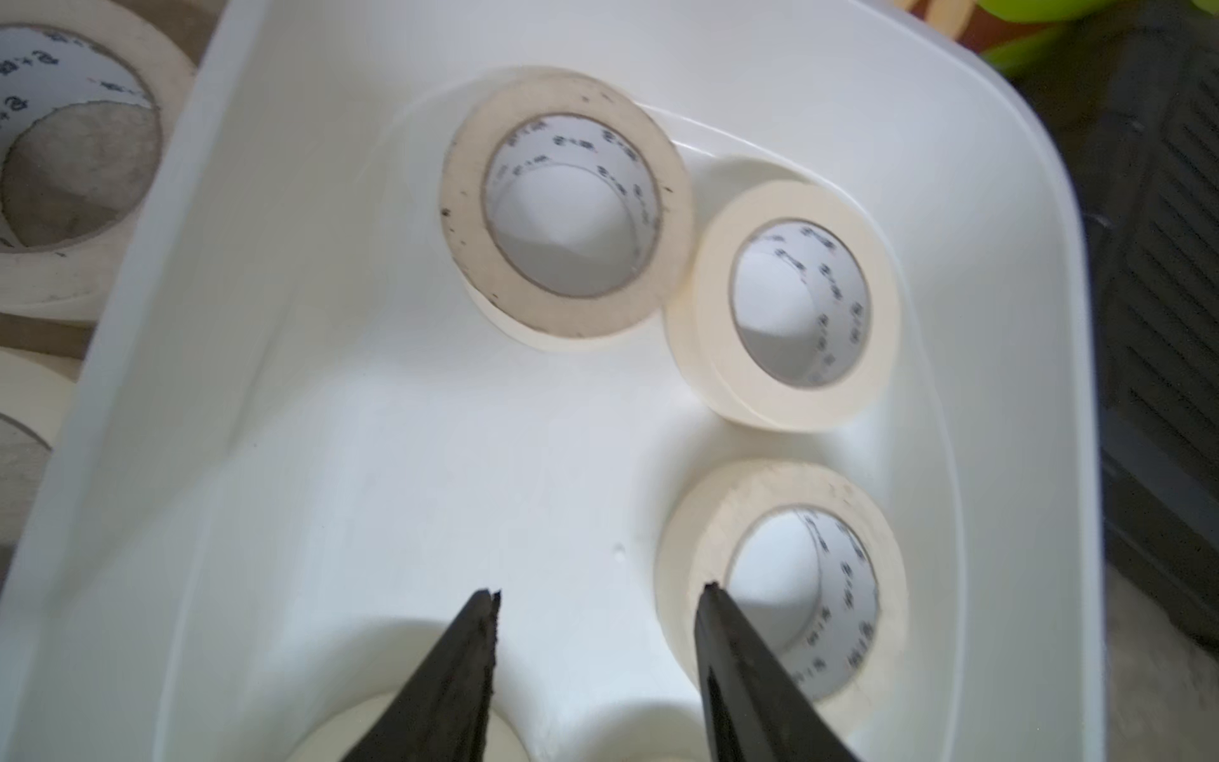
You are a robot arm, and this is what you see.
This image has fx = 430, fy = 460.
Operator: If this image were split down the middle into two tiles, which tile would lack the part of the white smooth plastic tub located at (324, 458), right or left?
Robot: Right
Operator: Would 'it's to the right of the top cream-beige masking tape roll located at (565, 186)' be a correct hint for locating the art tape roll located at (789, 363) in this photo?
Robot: Yes
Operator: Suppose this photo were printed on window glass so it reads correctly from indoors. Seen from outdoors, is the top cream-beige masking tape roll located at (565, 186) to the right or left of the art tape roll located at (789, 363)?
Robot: Right
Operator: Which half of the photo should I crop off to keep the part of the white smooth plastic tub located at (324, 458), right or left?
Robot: Right
